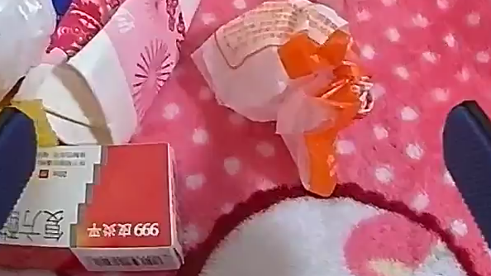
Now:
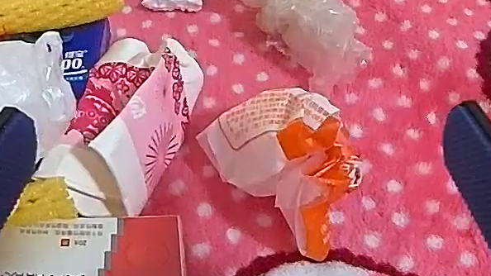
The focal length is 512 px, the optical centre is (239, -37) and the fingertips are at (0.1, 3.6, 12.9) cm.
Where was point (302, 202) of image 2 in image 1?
[306, 128]
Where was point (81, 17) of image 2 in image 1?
out of view
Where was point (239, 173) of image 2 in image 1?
[237, 95]
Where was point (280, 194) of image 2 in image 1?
[282, 119]
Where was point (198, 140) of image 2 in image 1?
[193, 59]
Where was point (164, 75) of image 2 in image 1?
out of view
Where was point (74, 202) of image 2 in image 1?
[54, 127]
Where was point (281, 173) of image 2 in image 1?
[283, 94]
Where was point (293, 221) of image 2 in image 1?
[295, 150]
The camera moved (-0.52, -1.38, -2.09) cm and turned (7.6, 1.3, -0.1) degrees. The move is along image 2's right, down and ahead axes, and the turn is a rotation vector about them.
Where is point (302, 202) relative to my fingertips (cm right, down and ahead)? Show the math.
In image 1: (306, 128)
Lens distortion: too large to triangulate
Depth ≈ 16.6 cm
Right of the camera ≈ 2.2 cm
Down from the camera ≈ 8.5 cm
Offset = (right, down, depth) - fingertips = (2.2, 8.5, 16.6) - (0.1, 3.6, 12.9) = (2.1, 4.9, 3.7) cm
Would the fingertips close on that exact spot? no
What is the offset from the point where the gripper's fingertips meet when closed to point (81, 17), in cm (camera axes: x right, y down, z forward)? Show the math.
In image 1: out of view, so can't triangulate
Depth ≈ 24.5 cm
Right of the camera ≈ -7.9 cm
Down from the camera ≈ 2.7 cm
Offset = (right, down, depth) - fingertips = (-7.9, 2.7, 24.5) - (0.1, 3.6, 12.9) = (-8.0, -0.9, 11.6) cm
Would the fingertips close on that exact spot? no
